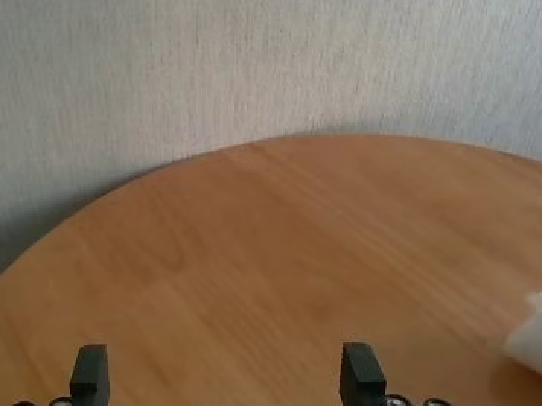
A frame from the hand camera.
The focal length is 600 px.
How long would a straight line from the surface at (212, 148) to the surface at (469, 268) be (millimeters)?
233 millimeters
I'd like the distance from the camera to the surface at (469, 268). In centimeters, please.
43.9 centimeters
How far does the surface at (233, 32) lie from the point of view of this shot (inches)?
18.7 inches
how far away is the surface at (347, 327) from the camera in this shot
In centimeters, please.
39.2 centimeters
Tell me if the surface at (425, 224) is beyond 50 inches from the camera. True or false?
False
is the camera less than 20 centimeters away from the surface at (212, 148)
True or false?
False
